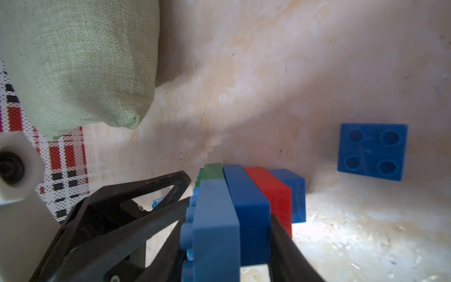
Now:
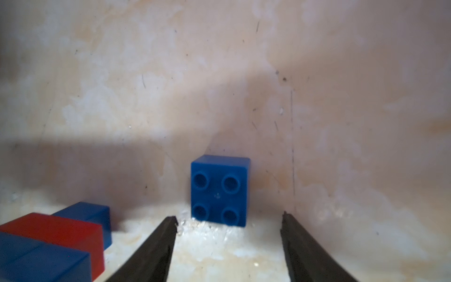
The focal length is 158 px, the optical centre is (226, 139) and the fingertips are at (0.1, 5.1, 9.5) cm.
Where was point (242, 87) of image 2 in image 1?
[391, 58]
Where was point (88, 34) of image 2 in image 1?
[243, 41]
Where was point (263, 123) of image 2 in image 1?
[418, 90]
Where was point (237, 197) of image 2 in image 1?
[397, 150]
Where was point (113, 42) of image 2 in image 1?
[261, 43]
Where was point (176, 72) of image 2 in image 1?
[317, 56]
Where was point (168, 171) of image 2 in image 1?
[303, 138]
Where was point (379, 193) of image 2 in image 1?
out of view
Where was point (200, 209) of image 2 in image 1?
[353, 160]
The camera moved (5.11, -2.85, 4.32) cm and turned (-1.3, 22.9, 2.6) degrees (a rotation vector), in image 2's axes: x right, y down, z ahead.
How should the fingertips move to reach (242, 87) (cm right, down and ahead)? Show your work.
Match in image 1: (391, 58)
Lens distortion: small
Without the rotation = (391, 58) rotated by (1.3, -22.9, -2.6) degrees = (292, 70)
Shift in x = 292 − 242 = 50 px
Pixels from centre = 292 − 226 = 66 px
Depth = (focal length × move right − pixels from centre × move ahead) / shift = (158 × 5.11 − 66 × 4.32) / 50 = (807.38 − 285.12) / 50 = 522.26 / 50 = 10.4 cm
Right of the camera ≈ 1.1 cm
Down from the camera ≈ -3.2 cm
From the fingertips = (right, down, depth) − fingertips = (1.1, -3.2, 10.4) − (0.1, 5.1, 9.5) = (1.0, -8.3, 0.9) cm
Between the fingers? no
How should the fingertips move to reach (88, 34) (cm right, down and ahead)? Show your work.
Match in image 1: (243, 41)
Lens distortion: small
Without the rotation = (243, 41) rotated by (1.3, -22.9, -2.6) degrees = (173, 32)
Shift in x = 173 − 88 = 85 px
Pixels from centre = 173 − 226 = -53 px
Depth = (focal length × move right − pixels from centre × move ahead) / shift = (158 × 5.11 − (-53) × 4.32) / 85 = (807.38 − (-228.96)) / 85 = 1036.34 / 85 = 12.2 cm
Right of the camera ≈ -10.7 cm
Down from the camera ≈ -7.5 cm
From the fingertips = (right, down, depth) − fingertips = (-10.7, -7.5, 12.2) − (0.1, 5.1, 9.5) = (-10.8, -12.6, 2.7) cm
Between the fingers? no
